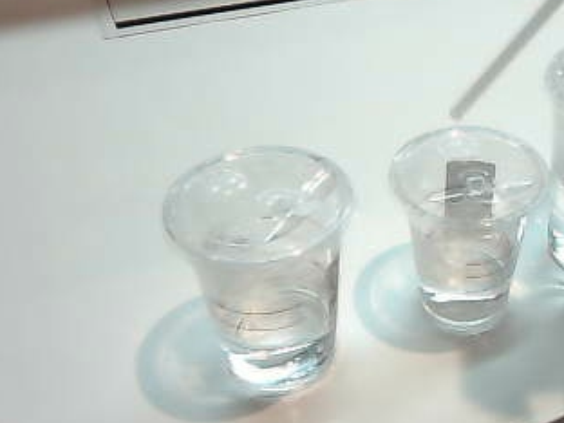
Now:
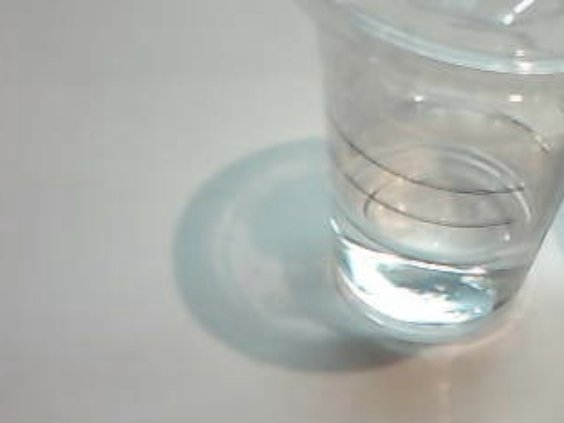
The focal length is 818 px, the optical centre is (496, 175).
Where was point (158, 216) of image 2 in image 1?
[124, 358]
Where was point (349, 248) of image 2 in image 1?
[230, 355]
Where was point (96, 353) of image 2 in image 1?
out of view
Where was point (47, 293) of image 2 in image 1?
[73, 412]
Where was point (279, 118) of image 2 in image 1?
[185, 285]
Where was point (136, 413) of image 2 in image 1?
out of view
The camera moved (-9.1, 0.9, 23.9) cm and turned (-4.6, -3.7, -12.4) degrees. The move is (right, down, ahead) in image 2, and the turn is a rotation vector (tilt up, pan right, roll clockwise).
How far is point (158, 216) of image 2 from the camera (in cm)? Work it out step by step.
Same point in image 1: (124, 358)
Lens distortion: small
Without the rotation = (124, 358) rotated by (4.6, 3.7, 12.4) degrees = (167, 212)
Disparity in x = 167 - 158 = 9 px, too small to triangulate
Depth: about 27.8 cm
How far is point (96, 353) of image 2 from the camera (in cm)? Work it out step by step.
Same point in image 1: out of view, so can't triangulate
Depth: about 24.0 cm
